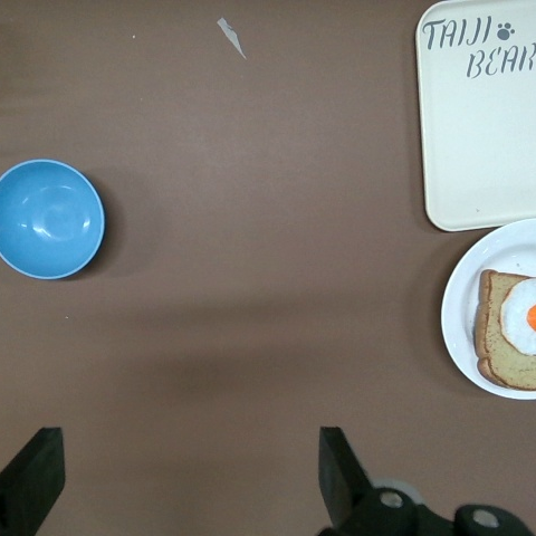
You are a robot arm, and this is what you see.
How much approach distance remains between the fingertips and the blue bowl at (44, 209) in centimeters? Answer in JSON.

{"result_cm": 36.6}

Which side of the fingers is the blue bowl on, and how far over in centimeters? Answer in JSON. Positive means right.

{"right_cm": -20.2}

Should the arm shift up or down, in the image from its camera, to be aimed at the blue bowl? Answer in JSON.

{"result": "up"}

